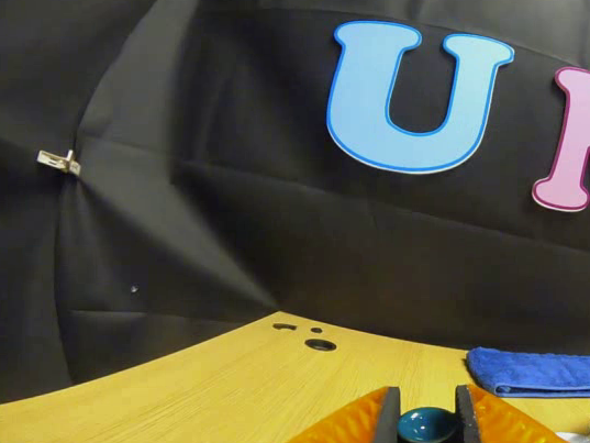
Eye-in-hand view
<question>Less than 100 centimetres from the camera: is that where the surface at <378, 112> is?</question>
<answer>yes</answer>
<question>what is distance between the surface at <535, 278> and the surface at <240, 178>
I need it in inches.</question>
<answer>That's roughly 22.9 inches.</answer>
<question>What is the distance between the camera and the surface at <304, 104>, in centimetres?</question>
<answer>That's 61.3 centimetres.</answer>
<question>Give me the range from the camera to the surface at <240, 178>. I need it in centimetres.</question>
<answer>Roughly 65.8 centimetres.</answer>
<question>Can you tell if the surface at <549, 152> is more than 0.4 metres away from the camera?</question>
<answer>yes</answer>
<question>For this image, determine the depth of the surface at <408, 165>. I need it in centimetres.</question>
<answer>Close to 56.2 centimetres.</answer>
